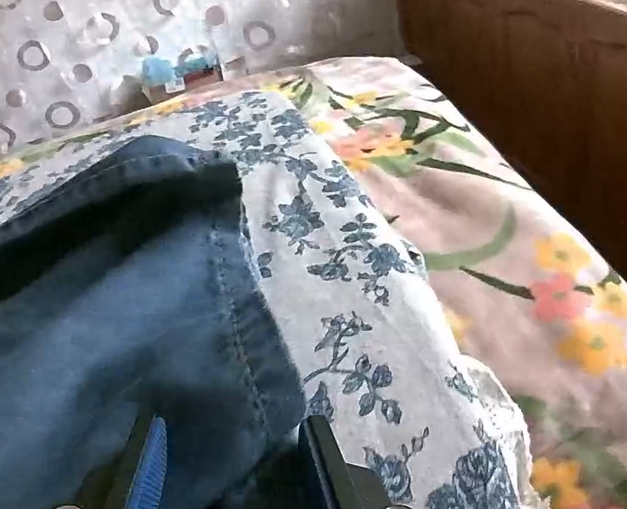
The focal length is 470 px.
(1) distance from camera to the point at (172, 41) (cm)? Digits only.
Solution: 193
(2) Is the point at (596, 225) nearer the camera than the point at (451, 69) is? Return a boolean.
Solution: true
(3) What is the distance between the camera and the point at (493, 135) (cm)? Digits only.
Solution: 161
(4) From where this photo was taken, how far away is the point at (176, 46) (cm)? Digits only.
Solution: 195
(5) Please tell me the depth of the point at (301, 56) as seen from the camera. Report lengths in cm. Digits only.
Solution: 203
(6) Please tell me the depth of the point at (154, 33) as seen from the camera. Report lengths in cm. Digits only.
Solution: 189
